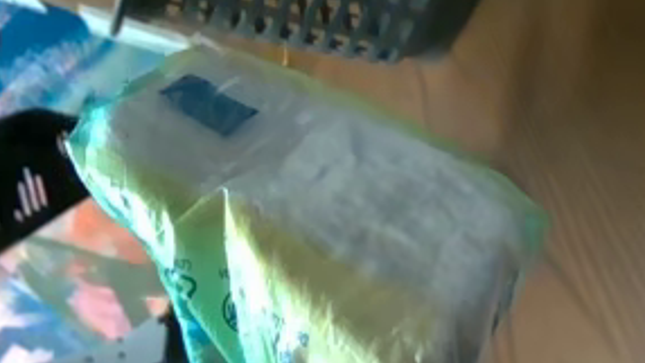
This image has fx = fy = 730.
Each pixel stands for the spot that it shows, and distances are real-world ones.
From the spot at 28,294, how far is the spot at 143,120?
The Euclidean distance from the spot at 28,294 to the spot at 143,120 measures 50.1 inches.
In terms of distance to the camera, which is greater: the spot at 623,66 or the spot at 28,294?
Between the spot at 623,66 and the spot at 28,294, the one lying at greater depth is the spot at 28,294.
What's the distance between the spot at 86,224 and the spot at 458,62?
A string stretched from the spot at 86,224 to the spot at 458,62 would measure 30.7 inches.
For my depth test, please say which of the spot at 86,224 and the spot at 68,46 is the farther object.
Comparing the spot at 86,224 with the spot at 68,46, the object at greater depth is the spot at 86,224.
